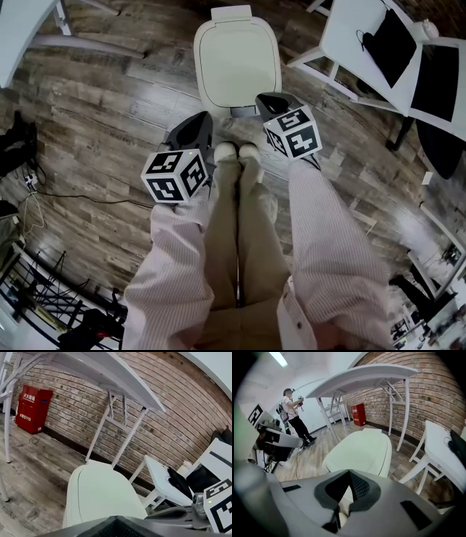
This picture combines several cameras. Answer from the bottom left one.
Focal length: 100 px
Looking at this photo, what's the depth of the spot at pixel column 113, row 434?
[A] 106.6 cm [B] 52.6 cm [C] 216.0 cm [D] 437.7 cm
A
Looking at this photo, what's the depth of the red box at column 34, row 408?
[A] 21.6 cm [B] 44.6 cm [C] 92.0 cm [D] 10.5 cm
C
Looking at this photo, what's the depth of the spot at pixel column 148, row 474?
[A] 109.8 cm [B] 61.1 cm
A
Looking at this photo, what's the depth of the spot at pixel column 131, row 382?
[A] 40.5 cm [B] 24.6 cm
A
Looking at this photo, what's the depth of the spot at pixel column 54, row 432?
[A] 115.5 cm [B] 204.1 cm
A
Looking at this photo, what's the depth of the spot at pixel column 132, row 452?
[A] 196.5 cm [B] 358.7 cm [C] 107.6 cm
C
